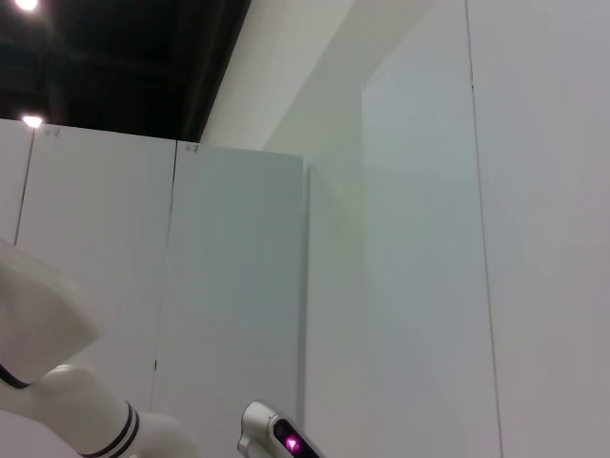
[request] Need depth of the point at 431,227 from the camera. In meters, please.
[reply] 0.824 m
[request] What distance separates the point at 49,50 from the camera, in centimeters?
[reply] 326.7 cm
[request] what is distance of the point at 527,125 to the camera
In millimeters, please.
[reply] 648 mm
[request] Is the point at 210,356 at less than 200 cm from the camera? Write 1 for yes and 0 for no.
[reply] 1
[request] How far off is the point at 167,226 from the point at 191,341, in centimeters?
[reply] 26.5 cm
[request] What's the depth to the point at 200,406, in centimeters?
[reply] 125.3 cm
